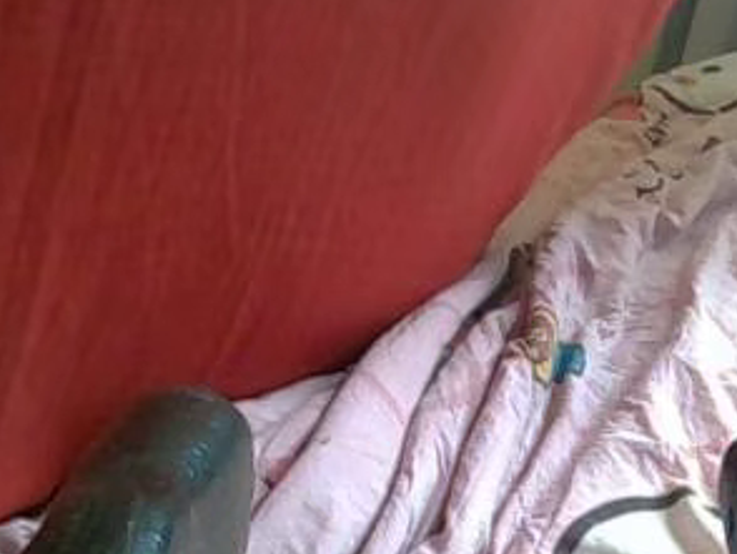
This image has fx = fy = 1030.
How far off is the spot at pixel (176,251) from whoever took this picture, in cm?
39.1 cm

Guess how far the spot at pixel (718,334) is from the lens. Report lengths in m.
0.738 m

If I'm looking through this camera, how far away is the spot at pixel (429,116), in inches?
19.4 in

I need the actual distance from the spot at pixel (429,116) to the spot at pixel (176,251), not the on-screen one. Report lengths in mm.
159 mm

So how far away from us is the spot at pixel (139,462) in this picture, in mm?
85 mm

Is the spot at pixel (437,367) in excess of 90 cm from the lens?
no

